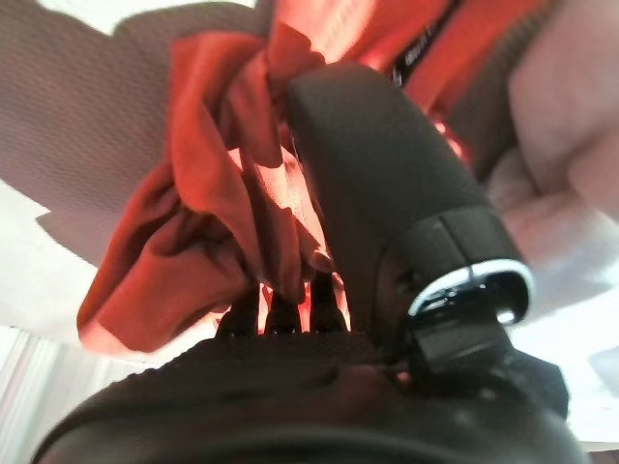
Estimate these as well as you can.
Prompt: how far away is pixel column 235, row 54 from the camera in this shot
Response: Approximately 3.5 inches

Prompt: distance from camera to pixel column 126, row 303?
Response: Approximately 4.2 inches

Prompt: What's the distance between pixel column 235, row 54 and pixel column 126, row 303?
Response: Approximately 3.6 inches

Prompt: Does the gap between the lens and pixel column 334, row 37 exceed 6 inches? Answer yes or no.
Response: No

